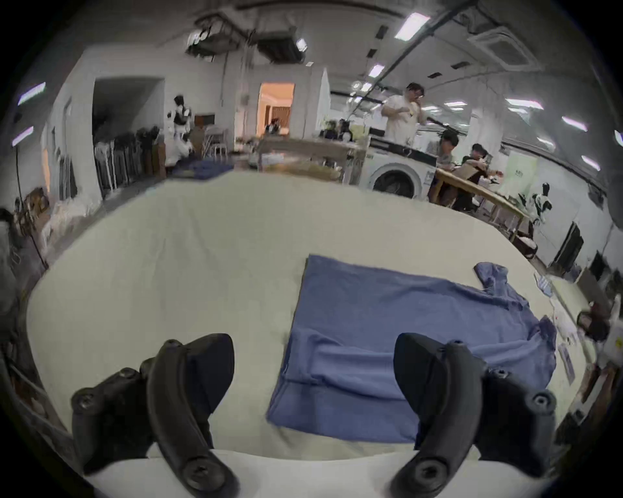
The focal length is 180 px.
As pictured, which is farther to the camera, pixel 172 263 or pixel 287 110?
pixel 287 110

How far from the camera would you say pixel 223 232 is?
0.399 metres

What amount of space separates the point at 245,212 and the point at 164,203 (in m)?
0.323

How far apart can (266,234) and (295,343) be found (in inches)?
10.31

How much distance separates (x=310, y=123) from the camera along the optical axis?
16.509ft

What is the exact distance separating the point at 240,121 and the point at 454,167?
5.921m

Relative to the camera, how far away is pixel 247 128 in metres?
5.088

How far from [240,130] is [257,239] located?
626.4cm

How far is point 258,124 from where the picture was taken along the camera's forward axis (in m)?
5.130

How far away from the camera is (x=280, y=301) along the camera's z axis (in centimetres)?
27.3

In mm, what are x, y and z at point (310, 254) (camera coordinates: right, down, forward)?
(-3, 11, 363)

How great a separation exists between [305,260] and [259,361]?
8.20 inches

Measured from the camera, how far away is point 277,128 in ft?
9.646

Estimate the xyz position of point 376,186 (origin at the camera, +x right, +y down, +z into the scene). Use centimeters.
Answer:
(50.6, -49.2, 134.4)

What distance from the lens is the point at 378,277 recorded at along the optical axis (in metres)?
0.334

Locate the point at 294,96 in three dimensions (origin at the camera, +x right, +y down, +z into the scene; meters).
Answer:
(-0.534, -4.836, 4.504)

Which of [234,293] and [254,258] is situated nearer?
[234,293]

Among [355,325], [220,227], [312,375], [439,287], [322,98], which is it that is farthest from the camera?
[322,98]

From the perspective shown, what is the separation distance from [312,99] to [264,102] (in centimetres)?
159.2

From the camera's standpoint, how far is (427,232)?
0.562m

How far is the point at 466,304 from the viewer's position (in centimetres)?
28.7

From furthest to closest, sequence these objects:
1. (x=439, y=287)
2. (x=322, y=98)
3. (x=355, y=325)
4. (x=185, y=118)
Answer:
(x=322, y=98)
(x=185, y=118)
(x=439, y=287)
(x=355, y=325)

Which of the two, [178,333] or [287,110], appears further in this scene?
[287,110]
